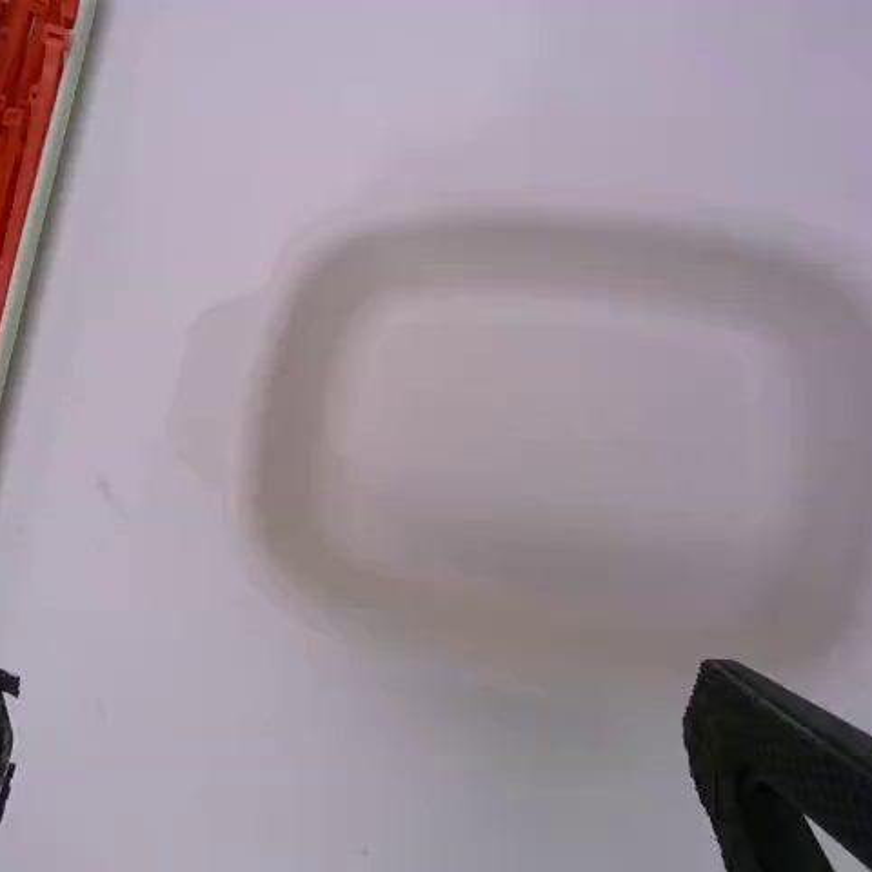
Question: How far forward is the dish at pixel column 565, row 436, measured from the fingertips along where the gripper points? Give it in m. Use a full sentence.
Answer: For the fingertips to be even with the dish at pixel column 565, row 436, the arm must advance 0.152 m.

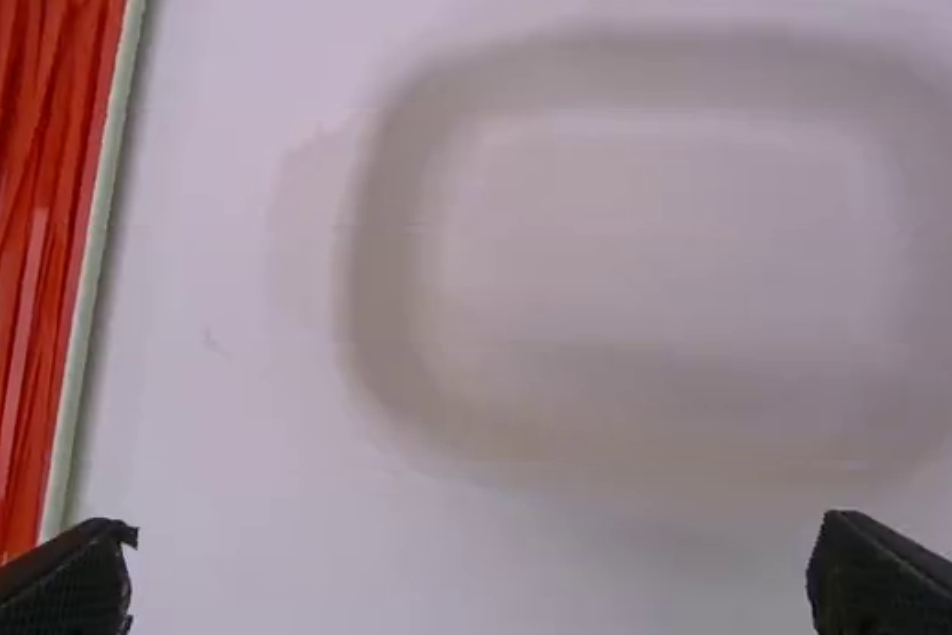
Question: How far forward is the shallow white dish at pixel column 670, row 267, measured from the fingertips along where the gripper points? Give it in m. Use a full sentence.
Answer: For the fingertips to be even with the shallow white dish at pixel column 670, row 267, the arm must advance 0.150 m.

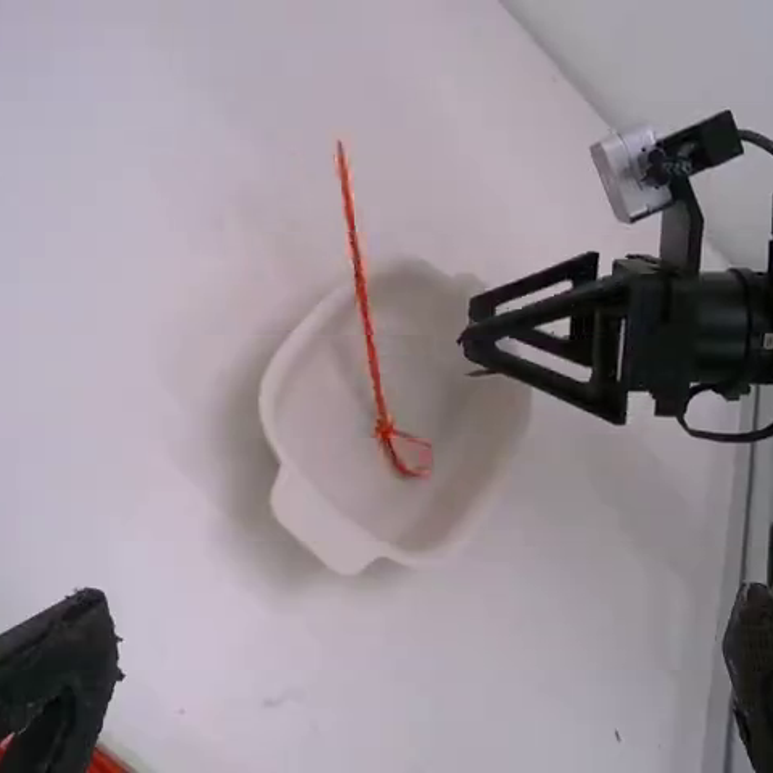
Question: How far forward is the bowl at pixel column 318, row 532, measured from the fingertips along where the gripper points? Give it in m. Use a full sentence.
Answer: For the fingertips to be even with the bowl at pixel column 318, row 532, the arm must advance 0.164 m.

